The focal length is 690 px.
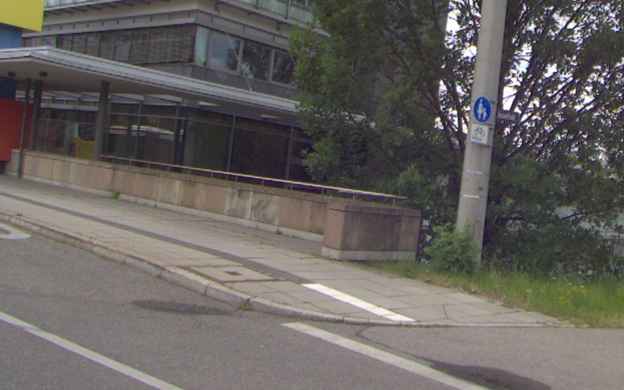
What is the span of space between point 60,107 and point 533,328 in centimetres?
2923

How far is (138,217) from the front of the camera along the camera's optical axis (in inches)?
616

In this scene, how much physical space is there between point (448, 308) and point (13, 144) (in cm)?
2131

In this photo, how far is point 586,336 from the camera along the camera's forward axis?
8.12m

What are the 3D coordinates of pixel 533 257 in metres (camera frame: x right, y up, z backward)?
(4.43, -1.20, -13.40)

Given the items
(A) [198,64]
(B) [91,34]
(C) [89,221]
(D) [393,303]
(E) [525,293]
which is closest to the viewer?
(D) [393,303]

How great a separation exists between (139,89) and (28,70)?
294 cm

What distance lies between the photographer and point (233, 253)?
36.5 ft

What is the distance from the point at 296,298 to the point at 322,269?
86.9 inches

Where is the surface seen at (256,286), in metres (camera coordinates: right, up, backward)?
(-0.63, -1.07, -8.73)

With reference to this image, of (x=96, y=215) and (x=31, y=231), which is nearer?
(x=31, y=231)

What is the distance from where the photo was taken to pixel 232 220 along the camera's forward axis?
639 inches

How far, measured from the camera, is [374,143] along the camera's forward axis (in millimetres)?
15872

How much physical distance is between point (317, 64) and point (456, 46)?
4.40 metres

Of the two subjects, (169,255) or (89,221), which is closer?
(169,255)

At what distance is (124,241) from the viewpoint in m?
11.3

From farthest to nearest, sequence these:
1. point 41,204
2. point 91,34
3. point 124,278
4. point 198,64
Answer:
point 91,34 > point 198,64 > point 41,204 > point 124,278

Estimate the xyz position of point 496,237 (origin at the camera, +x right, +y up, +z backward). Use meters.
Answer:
(4.17, -0.92, -15.24)

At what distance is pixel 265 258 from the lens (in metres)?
10.9

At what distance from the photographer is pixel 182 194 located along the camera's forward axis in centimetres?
1793

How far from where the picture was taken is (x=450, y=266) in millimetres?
10823

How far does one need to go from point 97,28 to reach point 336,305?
1022 inches

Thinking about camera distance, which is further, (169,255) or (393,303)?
(169,255)
